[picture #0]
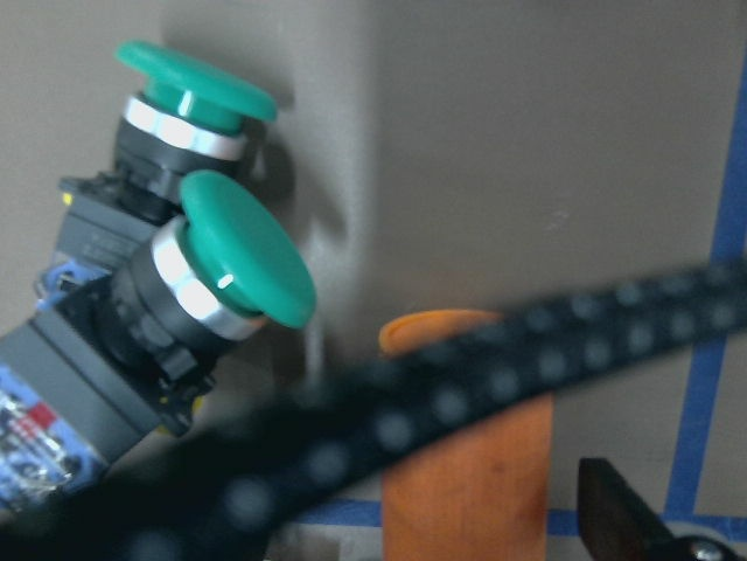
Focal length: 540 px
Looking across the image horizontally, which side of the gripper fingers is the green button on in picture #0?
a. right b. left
b
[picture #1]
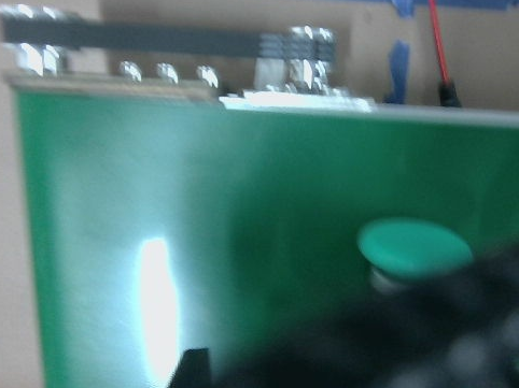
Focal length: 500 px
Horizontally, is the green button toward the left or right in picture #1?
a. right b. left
a
